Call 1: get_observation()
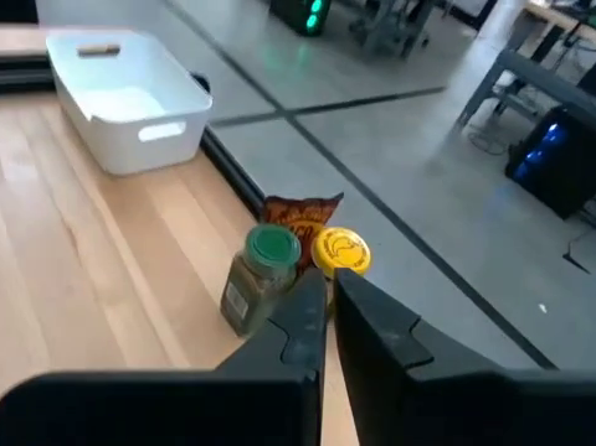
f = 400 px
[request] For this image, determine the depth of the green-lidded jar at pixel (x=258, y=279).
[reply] 12.5 in.
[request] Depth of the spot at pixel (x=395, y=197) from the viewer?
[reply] 83.5 in.
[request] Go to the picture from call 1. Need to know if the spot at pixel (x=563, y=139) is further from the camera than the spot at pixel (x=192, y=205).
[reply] Yes.
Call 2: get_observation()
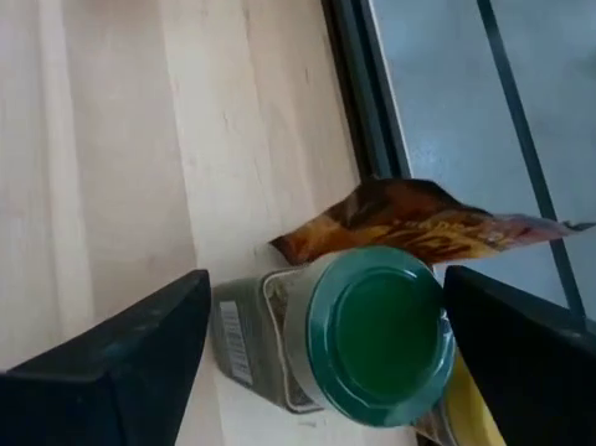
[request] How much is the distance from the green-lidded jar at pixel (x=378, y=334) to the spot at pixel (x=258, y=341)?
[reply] 1.9 in.
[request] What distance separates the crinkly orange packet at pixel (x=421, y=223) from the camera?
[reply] 4.6 in.
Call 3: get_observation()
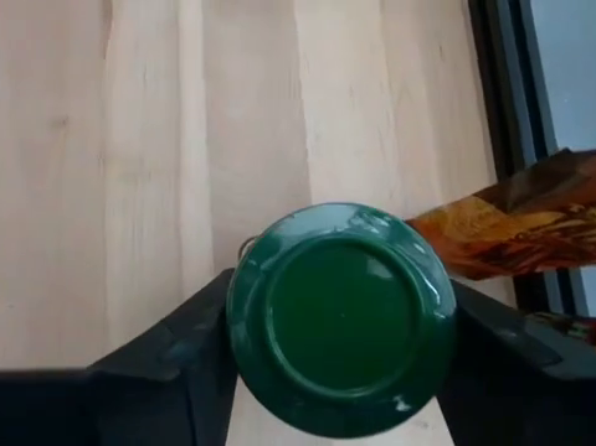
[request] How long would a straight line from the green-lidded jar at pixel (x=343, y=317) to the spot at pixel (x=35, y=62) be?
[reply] 7.3 in.
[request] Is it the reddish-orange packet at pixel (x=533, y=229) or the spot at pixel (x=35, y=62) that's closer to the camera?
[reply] The reddish-orange packet at pixel (x=533, y=229).
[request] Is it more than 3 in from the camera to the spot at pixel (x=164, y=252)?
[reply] Yes.
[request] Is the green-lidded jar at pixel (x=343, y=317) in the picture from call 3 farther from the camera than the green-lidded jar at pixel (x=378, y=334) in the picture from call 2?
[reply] No.
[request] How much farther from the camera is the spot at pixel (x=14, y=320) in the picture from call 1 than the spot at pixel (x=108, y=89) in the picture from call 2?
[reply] 5.1 in.
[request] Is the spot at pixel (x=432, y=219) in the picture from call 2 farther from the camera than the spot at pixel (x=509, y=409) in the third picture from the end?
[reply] Yes.
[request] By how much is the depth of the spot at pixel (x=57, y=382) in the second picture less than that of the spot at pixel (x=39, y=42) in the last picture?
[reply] 5.2 in.
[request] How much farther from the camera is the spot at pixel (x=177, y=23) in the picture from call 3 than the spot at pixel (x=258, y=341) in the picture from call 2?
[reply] 2.4 in.
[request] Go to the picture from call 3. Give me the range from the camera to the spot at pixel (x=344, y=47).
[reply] 8.0 in.
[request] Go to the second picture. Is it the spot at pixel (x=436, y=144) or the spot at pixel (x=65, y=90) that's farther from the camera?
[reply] The spot at pixel (x=436, y=144).
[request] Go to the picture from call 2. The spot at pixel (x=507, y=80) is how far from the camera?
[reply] 60.0 in.
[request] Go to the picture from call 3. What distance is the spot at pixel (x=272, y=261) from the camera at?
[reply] 3.0 in.
